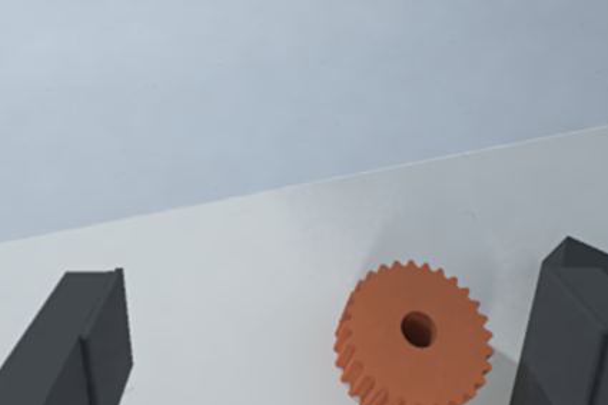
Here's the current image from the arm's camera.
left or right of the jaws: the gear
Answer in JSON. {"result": "right"}
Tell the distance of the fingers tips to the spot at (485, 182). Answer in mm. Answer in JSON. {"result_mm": 137}
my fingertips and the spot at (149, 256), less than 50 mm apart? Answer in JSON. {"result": false}
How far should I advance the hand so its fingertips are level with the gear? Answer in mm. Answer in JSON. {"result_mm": 49}
